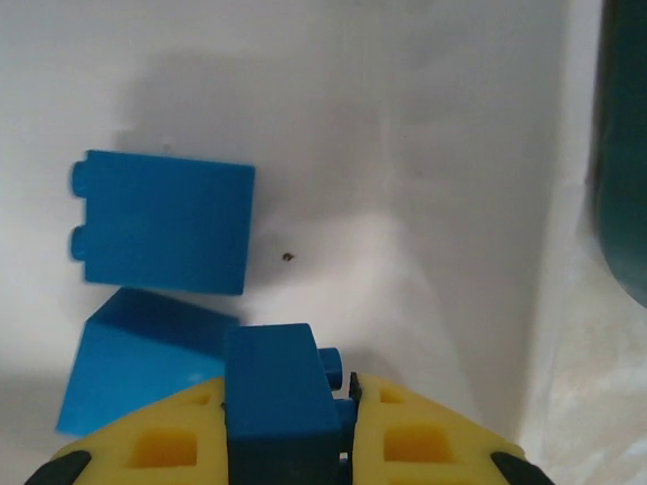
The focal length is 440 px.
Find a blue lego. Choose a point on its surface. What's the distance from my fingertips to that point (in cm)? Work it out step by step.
Where the fingertips would meet: at (292, 403), depth ~ 9.3 cm
Blue lego: at (281, 406), depth ~ 7.4 cm
Forward = object depth - fingertip depth = 7.4 - 9.3 = -1.9 cm
Right of the fingertips ~ -0.2 cm
Down from the fingertips ~ -0.7 cm
Total distance = sqrt(forward**2 + right**2 + down**2) = sqrt((-1.9)**2 + (-0.2)**2 + (-0.7)**2) = 2.0 cm
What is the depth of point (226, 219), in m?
0.10
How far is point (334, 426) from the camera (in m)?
0.07
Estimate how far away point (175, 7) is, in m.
0.12
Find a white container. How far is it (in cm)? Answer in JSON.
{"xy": [401, 132], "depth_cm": 13.2}
